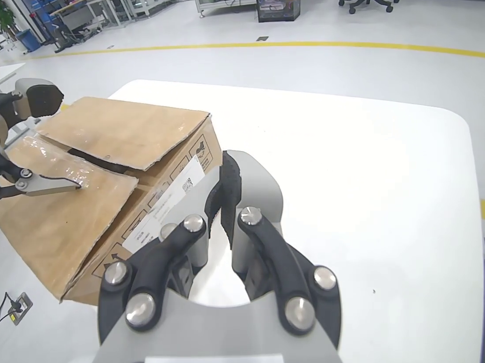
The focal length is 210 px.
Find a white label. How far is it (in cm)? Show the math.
Pixel: (147, 229)
Opposite edges: (130, 251), (200, 165)
Span in pixels = √((200 − 130)² + (251 − 165)²) = 111 px
Actual span ≈ 13.0 cm
Distance = focal length × actual span / span in pixels = 210 × 13.0 / 111 = 24.6 cm
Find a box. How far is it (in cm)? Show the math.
Pixel: (126, 153)
Opposite edges: (23, 259), (158, 106)
Span in pixels = √((158 − 23)² + (259 − 106)²) = 204 px
Actual span ≈ 24.2 cm
Distance = focal length × actual span / span in pixels = 210 × 24.2 / 204 = 24.9 cm
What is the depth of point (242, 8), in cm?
315.1
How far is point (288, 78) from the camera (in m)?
1.702
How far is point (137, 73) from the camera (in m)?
2.426
